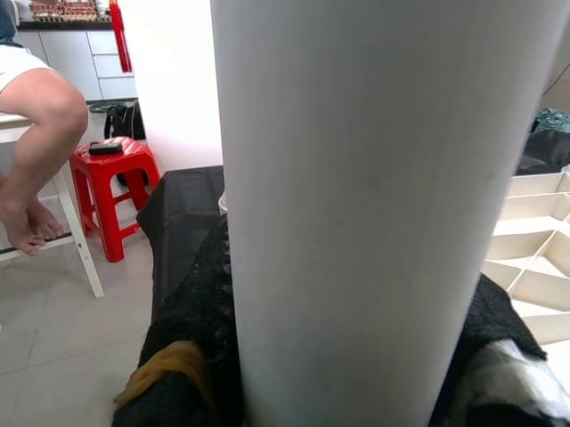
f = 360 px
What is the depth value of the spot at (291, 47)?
4.6 centimetres
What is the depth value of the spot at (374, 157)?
4.9 centimetres
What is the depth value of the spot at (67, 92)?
90.5 centimetres
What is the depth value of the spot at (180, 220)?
45.3 centimetres
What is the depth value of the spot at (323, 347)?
5.4 centimetres
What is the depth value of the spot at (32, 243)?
108.5 centimetres
